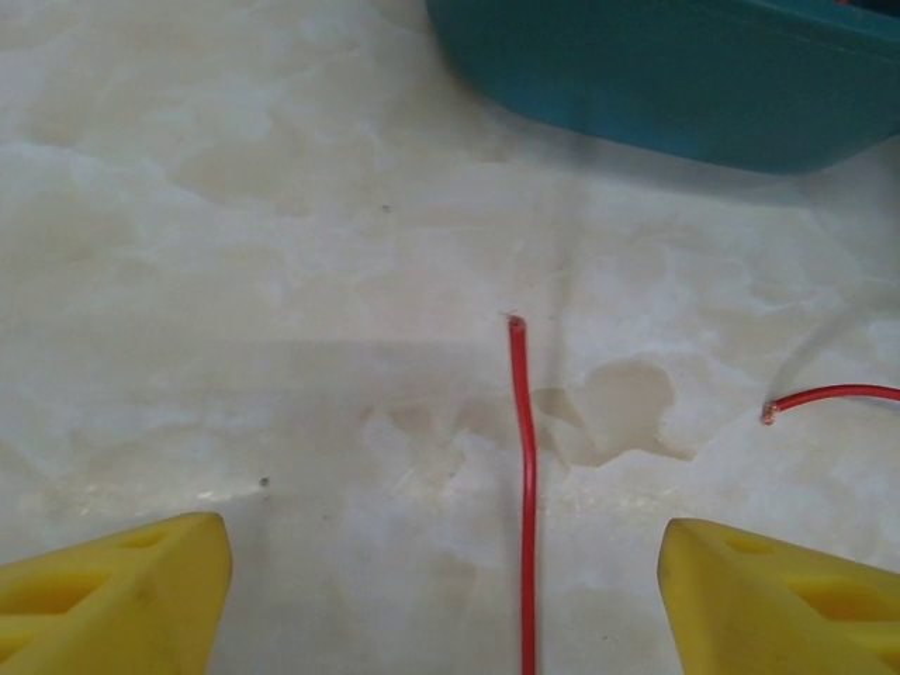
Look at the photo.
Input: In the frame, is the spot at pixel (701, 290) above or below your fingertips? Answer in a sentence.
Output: In the frame, the spot at pixel (701, 290) is above the fingertips.
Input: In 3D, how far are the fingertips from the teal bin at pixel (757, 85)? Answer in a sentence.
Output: It measures 11.4 centimeters.
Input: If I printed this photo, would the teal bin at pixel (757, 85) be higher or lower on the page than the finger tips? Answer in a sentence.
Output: In the photo, the teal bin at pixel (757, 85) appears higher than the finger tips.
